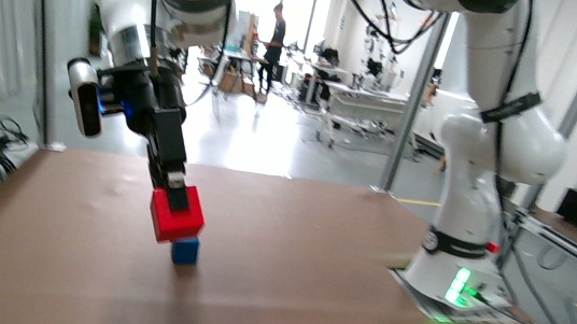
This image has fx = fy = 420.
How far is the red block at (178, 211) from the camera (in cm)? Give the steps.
Physical size ≈ 6.1 cm
Opposite edges: (151, 217), (200, 207)
Size in pixels = √((200 − 151)² + (217 − 207)²) = 50 px
Depth = focal length × physical size / size in pixels = 420 × 6.1 / 50 = 51.2 cm
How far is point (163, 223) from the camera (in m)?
0.507
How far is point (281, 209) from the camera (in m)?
1.206
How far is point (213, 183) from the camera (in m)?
1.303
